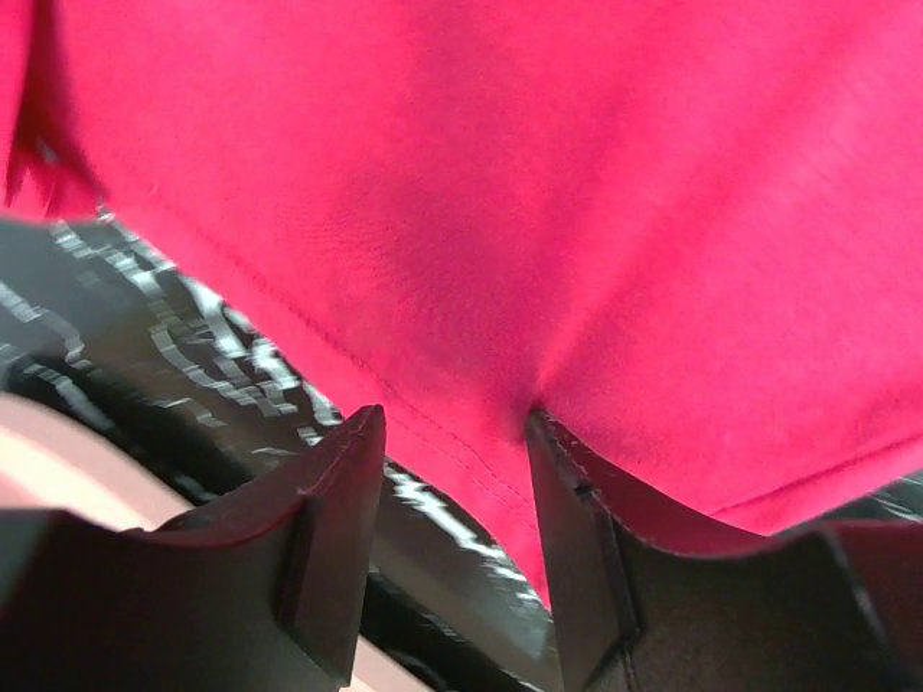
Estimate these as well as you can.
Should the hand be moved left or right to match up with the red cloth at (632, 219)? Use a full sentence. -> To reach the red cloth at (632, 219), the hand has to go right.
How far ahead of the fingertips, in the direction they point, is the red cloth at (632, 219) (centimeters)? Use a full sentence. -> The forward offset of the red cloth at (632, 219) from the gripper's fingertips along the approach axis is 1.3 cm.
